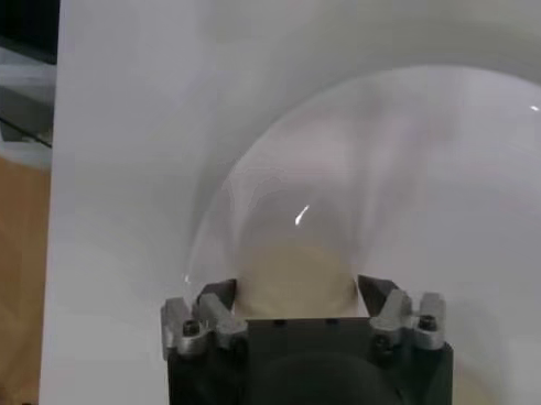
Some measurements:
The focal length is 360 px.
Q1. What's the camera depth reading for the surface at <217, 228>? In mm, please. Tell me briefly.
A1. Estimated at 236 mm.

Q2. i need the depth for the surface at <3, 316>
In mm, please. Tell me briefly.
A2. Looks like 1083 mm.

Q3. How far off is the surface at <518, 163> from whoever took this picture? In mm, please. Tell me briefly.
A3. Close to 231 mm.

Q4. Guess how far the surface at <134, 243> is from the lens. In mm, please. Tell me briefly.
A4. Depth: 267 mm.

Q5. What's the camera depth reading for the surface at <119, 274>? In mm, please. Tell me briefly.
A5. Roughly 267 mm.

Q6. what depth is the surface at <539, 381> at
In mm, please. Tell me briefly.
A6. Roughly 232 mm.

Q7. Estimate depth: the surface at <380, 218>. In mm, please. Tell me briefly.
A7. Looks like 245 mm.

